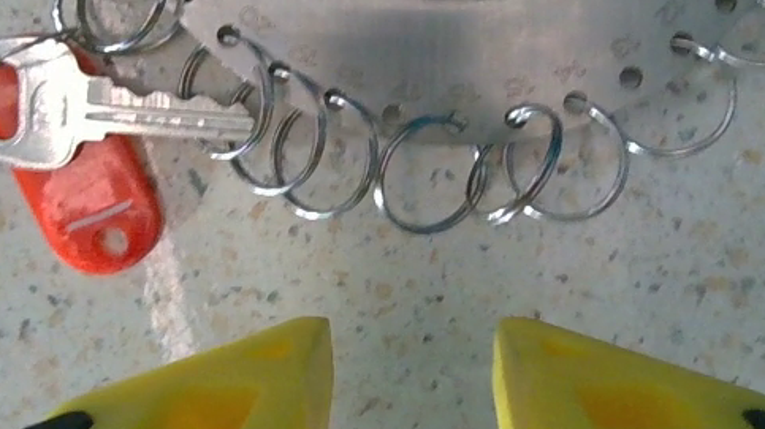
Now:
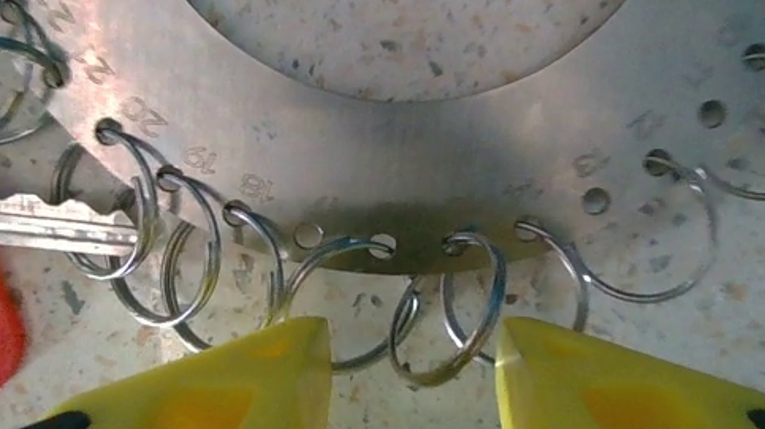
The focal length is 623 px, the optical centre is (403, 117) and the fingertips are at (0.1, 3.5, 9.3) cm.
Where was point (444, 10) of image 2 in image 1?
out of view
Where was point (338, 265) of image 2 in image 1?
[419, 141]
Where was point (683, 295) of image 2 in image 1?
[708, 159]
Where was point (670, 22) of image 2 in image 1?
out of view
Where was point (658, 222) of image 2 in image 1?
[684, 96]
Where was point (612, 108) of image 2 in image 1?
[640, 0]
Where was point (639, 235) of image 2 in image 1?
[669, 107]
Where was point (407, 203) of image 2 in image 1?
[474, 86]
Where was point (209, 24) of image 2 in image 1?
out of view
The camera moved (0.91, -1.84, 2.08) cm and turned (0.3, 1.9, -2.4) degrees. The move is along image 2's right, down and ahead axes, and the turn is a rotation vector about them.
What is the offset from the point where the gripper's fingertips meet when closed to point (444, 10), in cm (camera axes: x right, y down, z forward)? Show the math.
Same point in image 1: out of view, so can't triangulate
Estimated depth ≈ 10.0 cm
Right of the camera = (x - centre x) × depth / focal length = (444 - 403) × 10.0 / 623 = 0.7 cm
Down from the camera = (y - centre y) × depth / focal length = (10 - 117) × 10.0 / 623 = -1.7 cm
From the fingertips = (right, down, depth) - fingertips = (0.7, -1.7, 10.0) - (0.1, 3.5, 9.3) = (0.6, -5.2, 0.7) cm
If I closed now, would that point be between the fingertips? no
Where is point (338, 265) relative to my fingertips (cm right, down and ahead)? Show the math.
Same point in image 1: (419, 141)
Lens distortion: small
With the camera's turn undone = (419, 141) rotated by (-0.3, -1.9, 2.4) degrees = (397, 144)
Shift in y = 144 - 265 = -121 px
Pixels from centre = 144 - 117 = 27 px
Depth = (focal length × move down - pixels from centre × move ahead) / shift = (623 × (-1.84) - 27 × 2.08) / (-121) = (-1146.32 - 56.16) / (-121) = -1202.48 / (-121) = 9.9 cm
Right of the camera = (x - centre x) × depth / focal length = (338 - 403) × 9.9 / 623 = -1.0 cm
Down from the camera = (y - centre y) × depth / focal length = (265 - 117) × 9.9 / 623 = 2.4 cm
From the fingertips = (right, down, depth) - fingertips = (-1.0, 2.4, 9.9) - (0.1, 3.5, 9.3) = (-1.1, -1.1, 0.6) cm
If I closed now, would that point be between the fingertips? maybe
